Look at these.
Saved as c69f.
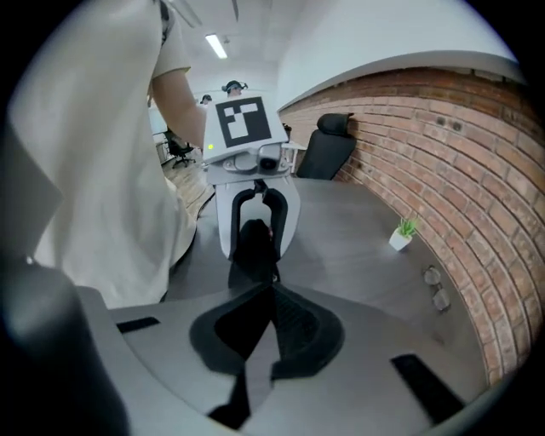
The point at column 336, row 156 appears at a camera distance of 729 millimeters.
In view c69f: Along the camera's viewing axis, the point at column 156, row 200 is 177 millimeters out.
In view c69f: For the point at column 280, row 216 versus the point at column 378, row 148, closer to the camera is the point at column 280, row 216.
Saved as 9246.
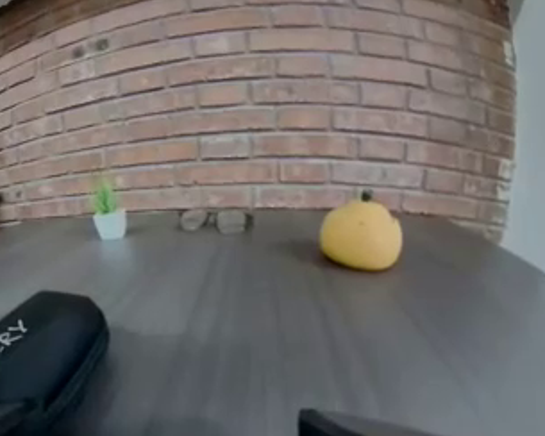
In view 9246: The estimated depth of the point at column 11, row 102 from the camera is 526 millimeters.
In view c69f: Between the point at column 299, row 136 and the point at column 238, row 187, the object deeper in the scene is the point at column 299, row 136.
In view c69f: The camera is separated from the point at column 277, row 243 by 157 millimeters.
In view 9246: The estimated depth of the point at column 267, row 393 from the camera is 139 millimeters.
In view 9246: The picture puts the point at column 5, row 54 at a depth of 493 millimeters.
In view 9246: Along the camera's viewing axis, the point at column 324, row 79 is 622 millimeters out.
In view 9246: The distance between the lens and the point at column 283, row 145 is 644 millimeters.
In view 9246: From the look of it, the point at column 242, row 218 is 473 millimeters from the camera.
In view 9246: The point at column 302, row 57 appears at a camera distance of 608 millimeters.
